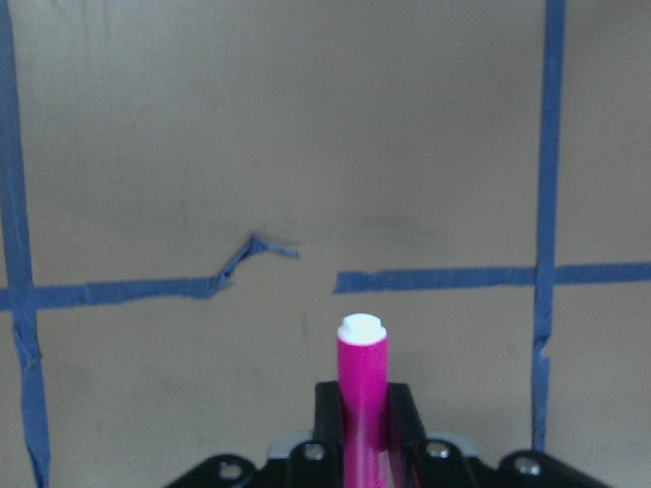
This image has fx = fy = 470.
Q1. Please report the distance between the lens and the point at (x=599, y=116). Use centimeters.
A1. Around 22.8 centimeters.

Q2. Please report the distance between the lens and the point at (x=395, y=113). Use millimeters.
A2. Around 213 millimeters.

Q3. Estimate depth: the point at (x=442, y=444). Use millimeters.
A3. Around 115 millimeters.

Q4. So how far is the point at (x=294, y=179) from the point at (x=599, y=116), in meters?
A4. Around 0.152 meters.

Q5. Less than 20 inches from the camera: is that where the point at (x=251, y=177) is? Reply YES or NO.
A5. YES.

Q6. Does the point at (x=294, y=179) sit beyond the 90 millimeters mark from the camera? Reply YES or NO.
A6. YES.

